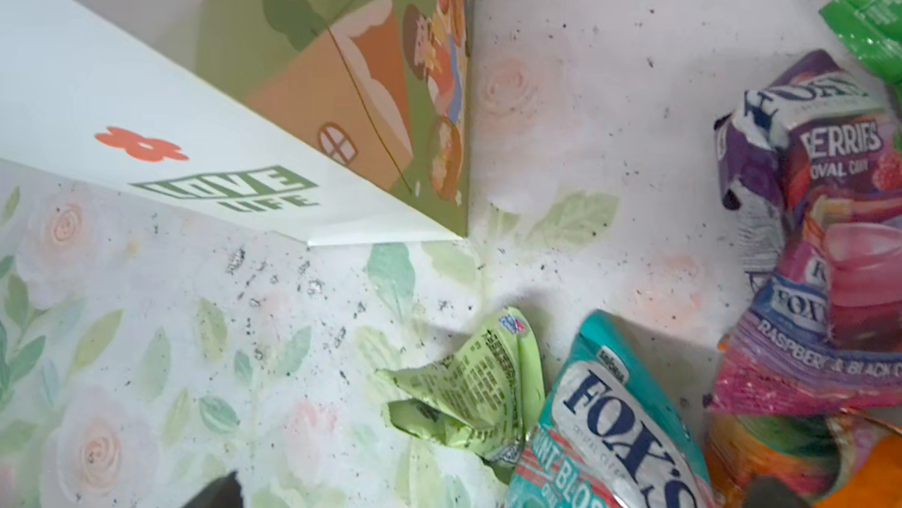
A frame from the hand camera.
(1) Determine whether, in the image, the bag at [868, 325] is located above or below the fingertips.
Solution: above
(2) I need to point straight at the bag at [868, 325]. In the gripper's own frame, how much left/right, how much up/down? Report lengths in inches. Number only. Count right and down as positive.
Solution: [5.7, 1.3]
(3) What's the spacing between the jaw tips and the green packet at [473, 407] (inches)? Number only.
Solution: 6.0
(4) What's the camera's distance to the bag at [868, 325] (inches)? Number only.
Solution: 7.6
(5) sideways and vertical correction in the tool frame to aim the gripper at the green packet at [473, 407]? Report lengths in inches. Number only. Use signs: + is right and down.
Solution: [-0.3, 3.8]
